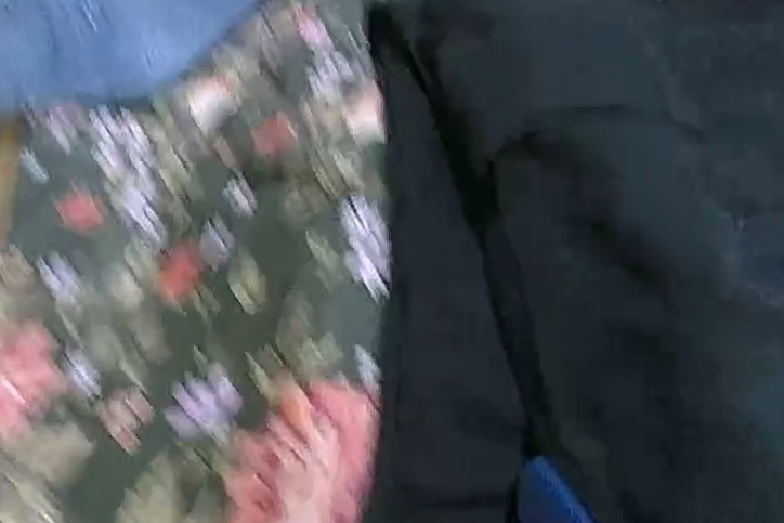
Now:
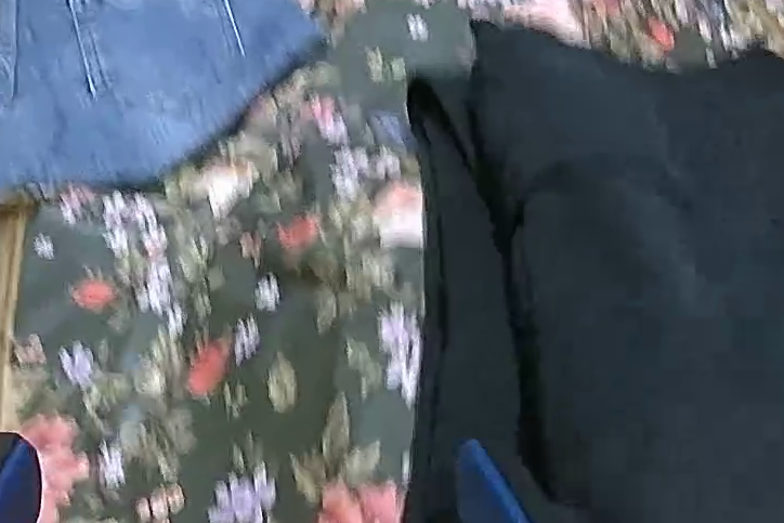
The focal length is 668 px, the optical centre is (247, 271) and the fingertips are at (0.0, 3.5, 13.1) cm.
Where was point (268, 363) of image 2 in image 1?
[234, 264]
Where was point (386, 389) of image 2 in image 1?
[346, 283]
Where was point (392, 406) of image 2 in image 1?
[353, 301]
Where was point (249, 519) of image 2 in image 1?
[205, 421]
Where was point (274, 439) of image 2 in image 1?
[234, 338]
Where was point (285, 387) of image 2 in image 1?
[249, 286]
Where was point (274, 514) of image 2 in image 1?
[232, 417]
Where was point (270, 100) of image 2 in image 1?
[258, 14]
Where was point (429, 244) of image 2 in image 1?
[393, 150]
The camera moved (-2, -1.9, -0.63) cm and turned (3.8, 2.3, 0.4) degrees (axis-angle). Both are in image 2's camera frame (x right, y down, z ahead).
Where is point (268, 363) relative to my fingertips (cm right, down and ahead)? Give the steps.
In image 1: (234, 264)
Lens distortion: small
Corrected for the turn = (234, 264) rotated by (-3.8, -2.3, -0.4) degrees = (207, 309)
Parallax in x = 207 - 268 = -61 px
Pixels from centre = 207 - 247 = -40 px
Depth = (focal length * move right - pixels from centre * move ahead) / parallax = (668 * (-2) - (-40) * (-0.63)) / (-61) = (-1336 - 25.2) / (-61) = -1361.2 / (-61) = 22.3 cm
Right of the camera = (x - centre x) * depth / focal length = (268 - 247) * 22.3 / 668 = 0.7 cm
Down from the camera = (y - centre y) * depth / focal length = (363 - 271) * 22.3 / 668 = 3.1 cm
Offset = (right, down, depth) - fingertips = (0.7, 3.1, 22.3) - (0.0, 3.5, 13.1) = (0.7, -0.4, 9.2) cm
Would the fingertips close on that exact spot? no
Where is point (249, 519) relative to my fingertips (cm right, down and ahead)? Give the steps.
In image 1: (205, 421)
Lens distortion: small
Corrected for the turn = (205, 421) rotated by (-3.8, -2.3, -0.4) degrees = (178, 469)
Parallax in x = 178 - 249 = -71 px
Pixels from centre = 178 - 247 = -69 px
Depth = (focal length * move right - pixels from centre * move ahead) / parallax = (668 * (-2) - (-69) * (-0.63)) / (-71) = (-1336 - 43.47) / (-71) = -1379.47 / (-71) = 19.4 cm
Right of the camera ≈ 0.1 cm
Down from the camera ≈ 7.5 cm
Offset = (right, down, depth) - fingertips = (0.1, 7.5, 19.4) - (0.0, 3.5, 13.1) = (0.1, 4.0, 6.3) cm
Would the fingertips close on that exact spot? no
